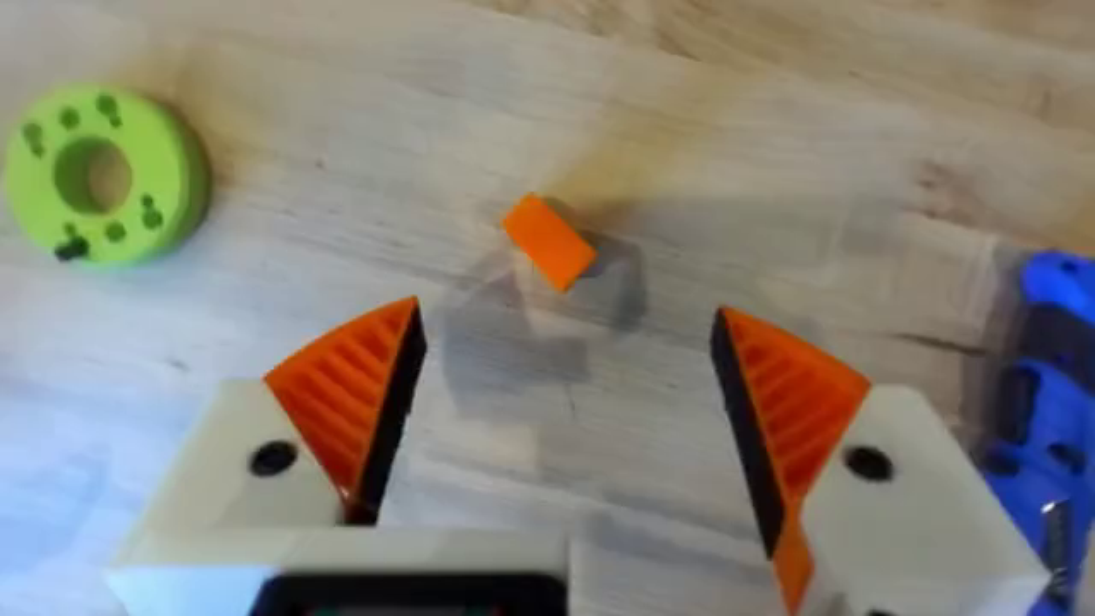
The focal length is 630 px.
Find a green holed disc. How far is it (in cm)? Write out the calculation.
Location: (86, 118)
Endpoints: (106, 88), (106, 262)
Apparent span = 262 - 88 = 174 px
Real span: about 8.2 cm
Distance = focal length * real span / apparent span = 630 * 8.2 / 174 = 29.7 cm
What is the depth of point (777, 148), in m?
0.309
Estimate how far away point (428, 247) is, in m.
0.315
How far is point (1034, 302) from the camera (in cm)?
29.7
